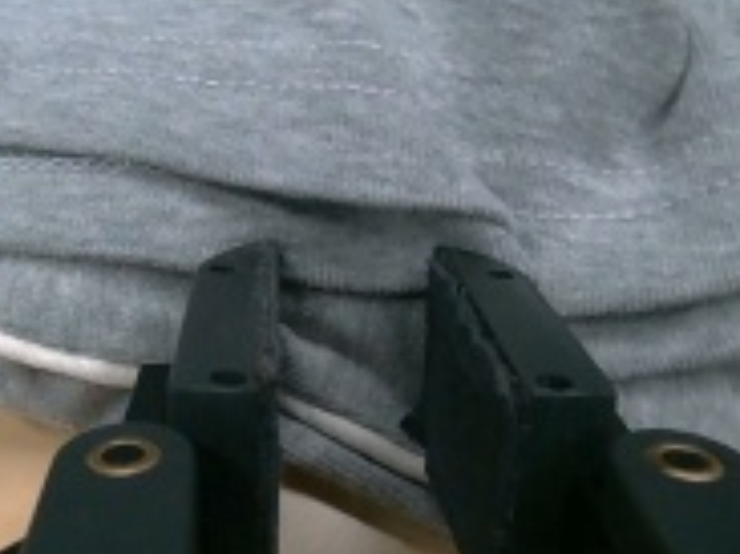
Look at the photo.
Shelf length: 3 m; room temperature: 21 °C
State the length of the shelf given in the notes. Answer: 3 m
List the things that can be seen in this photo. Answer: Grey stitched fabric in folds, a whitish cord or piping, two black gripper fingers with brass-coloured rings near them, and a tan surface.
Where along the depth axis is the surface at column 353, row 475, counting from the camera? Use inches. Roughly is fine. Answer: 4
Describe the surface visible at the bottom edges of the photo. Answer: It is a light tan or beige surface that looks a bit like wood.
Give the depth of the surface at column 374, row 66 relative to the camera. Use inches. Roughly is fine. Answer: 5
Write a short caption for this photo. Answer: A black two-fingered gripper reaches toward folded grey fabric.
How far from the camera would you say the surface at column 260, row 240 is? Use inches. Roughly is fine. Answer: 4
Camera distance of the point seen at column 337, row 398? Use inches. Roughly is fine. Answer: 4
